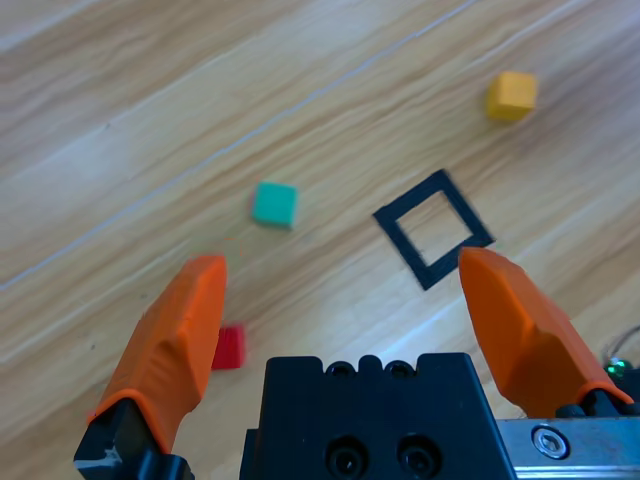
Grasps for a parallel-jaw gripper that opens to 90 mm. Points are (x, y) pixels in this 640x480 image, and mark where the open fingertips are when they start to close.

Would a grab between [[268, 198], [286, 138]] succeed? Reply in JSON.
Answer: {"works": false, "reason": "finger_hits_object"}

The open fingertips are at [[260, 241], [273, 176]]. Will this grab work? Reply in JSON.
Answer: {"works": true}

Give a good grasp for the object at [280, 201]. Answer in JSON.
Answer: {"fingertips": [[248, 205], [305, 214]]}

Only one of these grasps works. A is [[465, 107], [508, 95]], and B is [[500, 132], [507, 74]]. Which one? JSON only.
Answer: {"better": "B", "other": "finger_hits_object"}

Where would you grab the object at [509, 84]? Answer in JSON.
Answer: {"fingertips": [[489, 70], [515, 138]]}

